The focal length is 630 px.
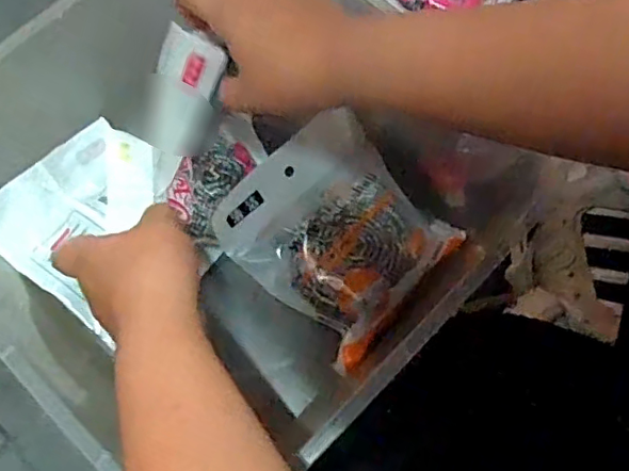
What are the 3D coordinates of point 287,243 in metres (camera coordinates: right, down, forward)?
(-0.020, 0.006, 0.456)

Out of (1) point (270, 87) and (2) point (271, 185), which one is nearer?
(1) point (270, 87)

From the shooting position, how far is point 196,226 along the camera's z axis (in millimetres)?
443

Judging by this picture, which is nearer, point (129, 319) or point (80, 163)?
point (129, 319)

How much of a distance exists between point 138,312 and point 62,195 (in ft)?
0.693

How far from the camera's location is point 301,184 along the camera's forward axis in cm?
46.4

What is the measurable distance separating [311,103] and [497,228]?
0.582ft

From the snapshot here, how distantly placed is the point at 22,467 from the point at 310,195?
0.923ft

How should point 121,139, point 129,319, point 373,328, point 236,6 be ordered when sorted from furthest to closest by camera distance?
point 121,139 → point 373,328 → point 236,6 → point 129,319

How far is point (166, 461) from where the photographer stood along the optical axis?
0.222m

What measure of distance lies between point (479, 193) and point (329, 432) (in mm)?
230

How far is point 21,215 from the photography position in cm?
44.9

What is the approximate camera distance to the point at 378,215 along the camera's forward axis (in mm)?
462

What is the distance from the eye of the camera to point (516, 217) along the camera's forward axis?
0.448 m

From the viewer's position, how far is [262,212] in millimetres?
455

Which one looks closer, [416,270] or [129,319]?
[129,319]

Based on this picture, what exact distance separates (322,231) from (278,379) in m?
0.113

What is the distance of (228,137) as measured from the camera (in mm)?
513

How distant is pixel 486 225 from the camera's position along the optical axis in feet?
1.525

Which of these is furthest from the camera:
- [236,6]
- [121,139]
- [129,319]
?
[121,139]

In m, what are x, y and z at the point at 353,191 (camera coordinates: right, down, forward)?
(0.029, -0.033, 0.469)

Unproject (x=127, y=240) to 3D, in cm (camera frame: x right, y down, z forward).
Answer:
(-10.1, 0.3, 33.6)

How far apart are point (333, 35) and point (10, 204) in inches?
10.45
